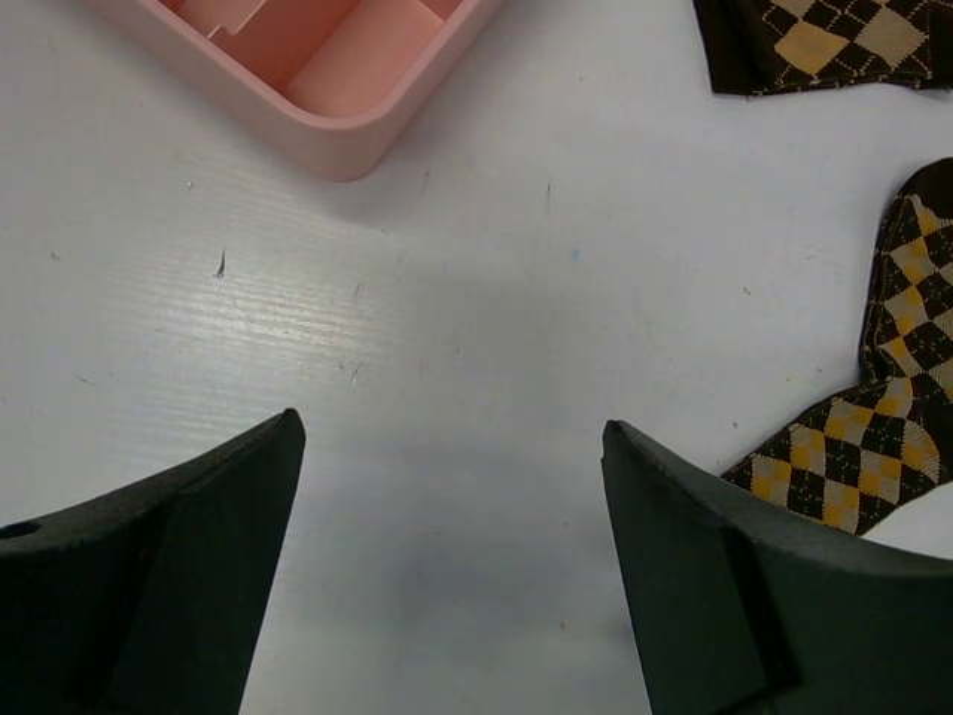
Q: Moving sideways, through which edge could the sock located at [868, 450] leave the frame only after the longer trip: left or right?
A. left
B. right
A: A.
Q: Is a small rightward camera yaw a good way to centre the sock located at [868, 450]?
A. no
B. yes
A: B.
